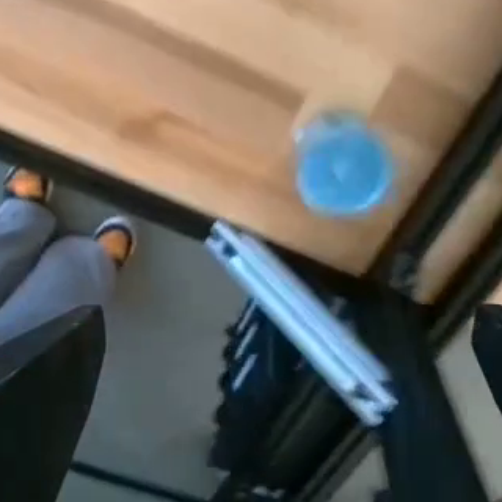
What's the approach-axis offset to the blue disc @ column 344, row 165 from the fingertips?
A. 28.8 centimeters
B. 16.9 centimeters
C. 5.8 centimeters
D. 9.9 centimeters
B
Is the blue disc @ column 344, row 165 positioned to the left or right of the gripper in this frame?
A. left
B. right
B
